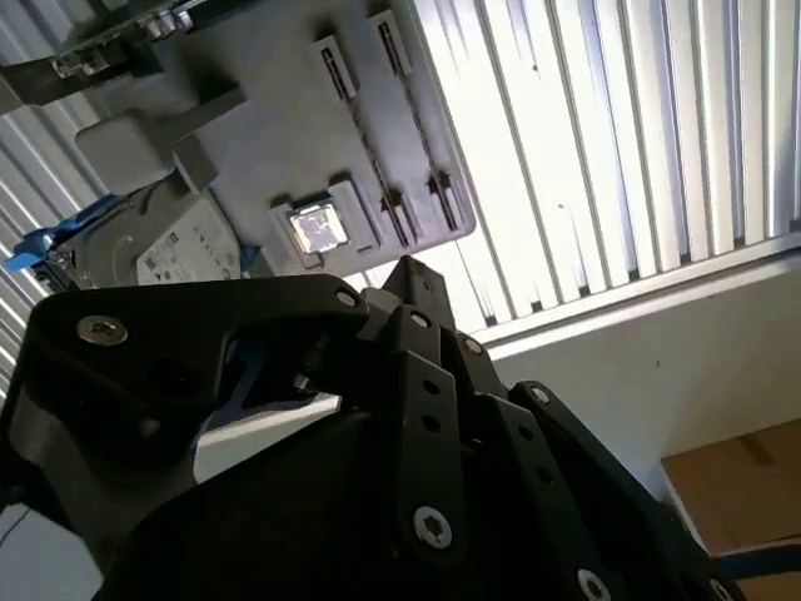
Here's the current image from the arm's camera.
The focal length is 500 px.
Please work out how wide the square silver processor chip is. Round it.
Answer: 3 cm
